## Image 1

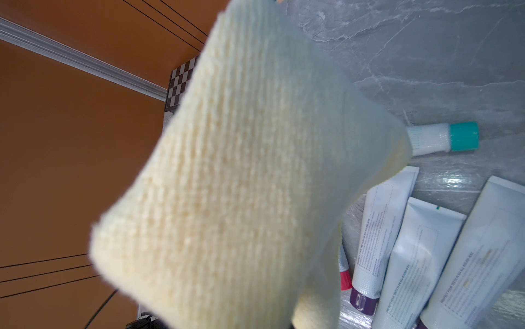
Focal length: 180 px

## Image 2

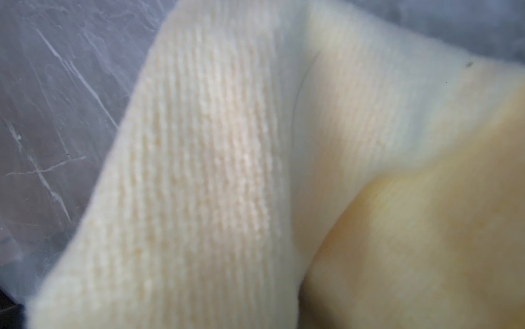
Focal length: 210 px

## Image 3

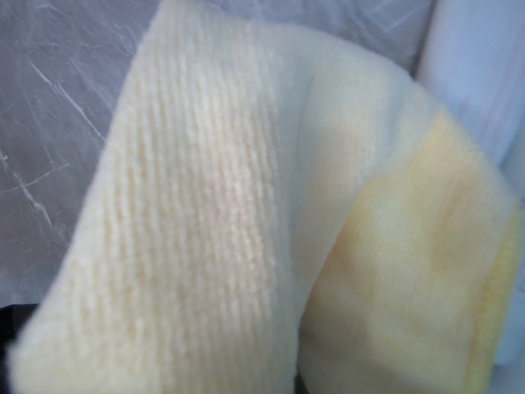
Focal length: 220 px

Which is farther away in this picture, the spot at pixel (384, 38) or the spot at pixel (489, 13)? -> the spot at pixel (384, 38)
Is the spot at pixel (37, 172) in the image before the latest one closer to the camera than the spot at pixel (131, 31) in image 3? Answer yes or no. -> no
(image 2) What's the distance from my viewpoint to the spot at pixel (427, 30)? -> approximately 2.8 inches
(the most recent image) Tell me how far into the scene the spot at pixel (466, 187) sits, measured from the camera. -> approximately 2.9 inches
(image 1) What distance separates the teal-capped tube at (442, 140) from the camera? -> approximately 7.7 inches
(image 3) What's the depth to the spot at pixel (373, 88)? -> approximately 2.9 inches
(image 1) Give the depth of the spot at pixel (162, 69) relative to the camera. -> approximately 29.0 inches
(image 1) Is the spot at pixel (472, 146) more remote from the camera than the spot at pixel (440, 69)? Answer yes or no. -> no
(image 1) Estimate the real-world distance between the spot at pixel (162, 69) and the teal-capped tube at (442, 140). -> approximately 33.6 inches
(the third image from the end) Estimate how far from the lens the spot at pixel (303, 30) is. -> approximately 14.8 inches
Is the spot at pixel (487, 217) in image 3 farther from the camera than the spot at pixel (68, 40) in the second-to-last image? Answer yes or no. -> no
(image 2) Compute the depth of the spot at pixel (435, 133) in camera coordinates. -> approximately 2.5 inches
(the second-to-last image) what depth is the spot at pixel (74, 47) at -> approximately 5.7 inches
